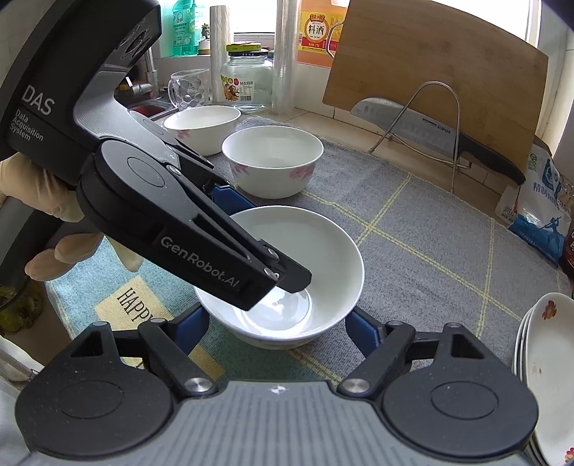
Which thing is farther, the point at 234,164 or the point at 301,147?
the point at 301,147

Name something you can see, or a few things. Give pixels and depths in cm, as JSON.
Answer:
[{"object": "white bowl", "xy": [316, 251], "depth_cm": 18.2}]

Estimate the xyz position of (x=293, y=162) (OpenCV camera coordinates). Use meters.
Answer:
(0.020, -0.102, 0.318)

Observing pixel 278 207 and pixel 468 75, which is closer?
pixel 278 207

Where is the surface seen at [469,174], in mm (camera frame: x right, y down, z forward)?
(351, -129, 383)

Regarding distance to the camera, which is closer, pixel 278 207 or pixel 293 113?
pixel 278 207

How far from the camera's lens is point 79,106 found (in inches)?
2.54

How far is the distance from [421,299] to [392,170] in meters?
0.224

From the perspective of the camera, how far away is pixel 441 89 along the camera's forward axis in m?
0.293

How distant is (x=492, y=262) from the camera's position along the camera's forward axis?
241mm

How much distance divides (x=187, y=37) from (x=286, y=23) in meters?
0.456

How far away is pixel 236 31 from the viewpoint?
2.069 ft

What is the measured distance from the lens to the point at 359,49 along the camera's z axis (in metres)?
0.334

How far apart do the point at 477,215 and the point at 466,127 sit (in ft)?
0.441

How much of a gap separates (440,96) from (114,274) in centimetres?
47.4

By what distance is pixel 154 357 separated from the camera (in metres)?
0.070

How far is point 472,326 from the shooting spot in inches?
7.33

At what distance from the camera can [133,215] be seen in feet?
0.228
